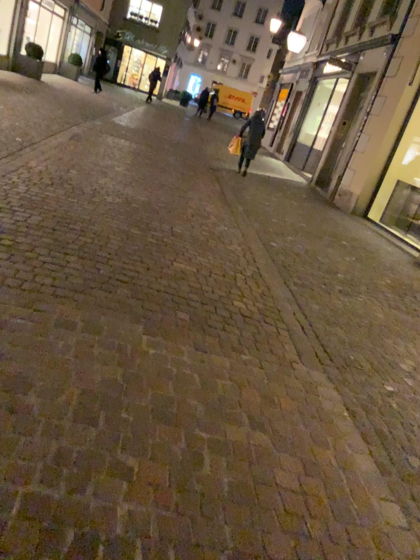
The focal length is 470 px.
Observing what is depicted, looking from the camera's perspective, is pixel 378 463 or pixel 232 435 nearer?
pixel 232 435

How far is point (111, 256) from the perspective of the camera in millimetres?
3496

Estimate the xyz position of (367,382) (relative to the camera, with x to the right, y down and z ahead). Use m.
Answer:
(1.01, 0.70, 3.00)

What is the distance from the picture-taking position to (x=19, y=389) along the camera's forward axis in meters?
1.87

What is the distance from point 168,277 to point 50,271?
0.90 metres

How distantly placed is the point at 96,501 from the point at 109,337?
3.36ft

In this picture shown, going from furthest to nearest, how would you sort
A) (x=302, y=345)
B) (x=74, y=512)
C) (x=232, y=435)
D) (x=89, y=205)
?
(x=89, y=205)
(x=302, y=345)
(x=232, y=435)
(x=74, y=512)

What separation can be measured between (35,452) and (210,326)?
1.55 meters

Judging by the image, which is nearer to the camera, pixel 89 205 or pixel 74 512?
pixel 74 512

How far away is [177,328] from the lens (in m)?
2.81

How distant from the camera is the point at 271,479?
1886 mm

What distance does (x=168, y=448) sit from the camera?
185cm

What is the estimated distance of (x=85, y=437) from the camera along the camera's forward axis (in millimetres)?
1746

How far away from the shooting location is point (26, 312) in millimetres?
2396

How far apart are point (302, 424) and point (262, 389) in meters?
0.28

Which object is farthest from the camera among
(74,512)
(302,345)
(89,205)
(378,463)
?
(89,205)

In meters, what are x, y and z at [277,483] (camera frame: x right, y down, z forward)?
(0.27, 0.84, 1.88)

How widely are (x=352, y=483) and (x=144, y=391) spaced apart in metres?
1.00

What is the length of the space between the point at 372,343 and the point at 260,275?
1177mm

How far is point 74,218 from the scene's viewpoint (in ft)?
13.1

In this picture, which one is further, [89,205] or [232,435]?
[89,205]

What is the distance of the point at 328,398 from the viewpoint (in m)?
2.66

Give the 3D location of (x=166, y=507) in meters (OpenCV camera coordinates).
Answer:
(-0.15, 0.79, 1.58)
